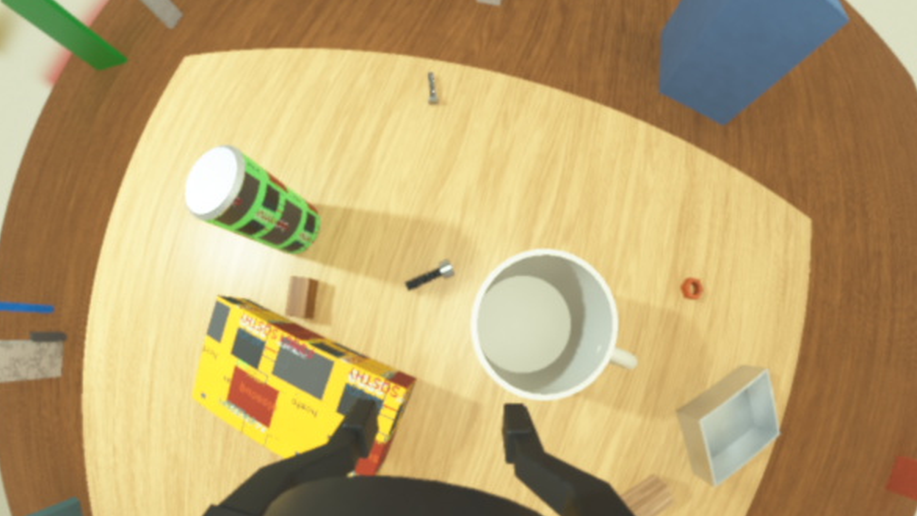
My fingers reach the block at (648, 497) once I move 17 cm right, 17 cm down and 11 cm forward.
From the end effector fingertips to the can it is 19 cm.
Lining the jaws up with the bolt at (431, 275) requires a translation of 2 cm left and 1 cm up.
The straight-line distance between the gripper tips and the box at (292, 381) is 19 cm.
Along the tool axis, the mug sits beyond the tool tip by 18 cm.
